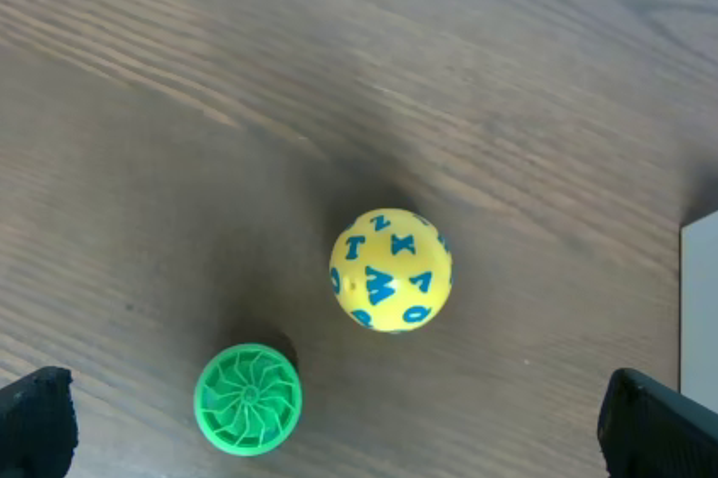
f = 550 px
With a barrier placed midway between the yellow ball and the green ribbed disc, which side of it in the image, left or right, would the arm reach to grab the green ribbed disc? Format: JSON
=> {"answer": "left"}
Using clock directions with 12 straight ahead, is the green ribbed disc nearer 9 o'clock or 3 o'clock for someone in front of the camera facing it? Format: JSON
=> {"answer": "3 o'clock"}
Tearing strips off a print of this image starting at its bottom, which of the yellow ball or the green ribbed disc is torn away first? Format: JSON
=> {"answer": "the green ribbed disc"}
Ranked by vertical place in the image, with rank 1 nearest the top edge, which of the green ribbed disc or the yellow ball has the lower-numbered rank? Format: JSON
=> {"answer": "the yellow ball"}
